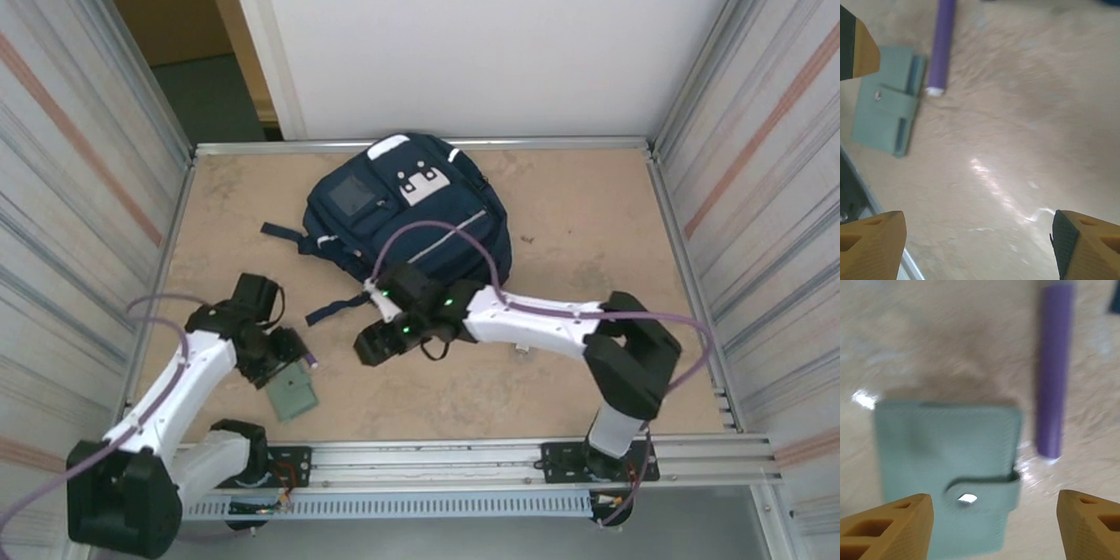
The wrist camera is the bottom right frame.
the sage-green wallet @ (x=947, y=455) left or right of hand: Left.
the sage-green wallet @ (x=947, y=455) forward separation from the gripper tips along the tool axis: 3 centimeters.
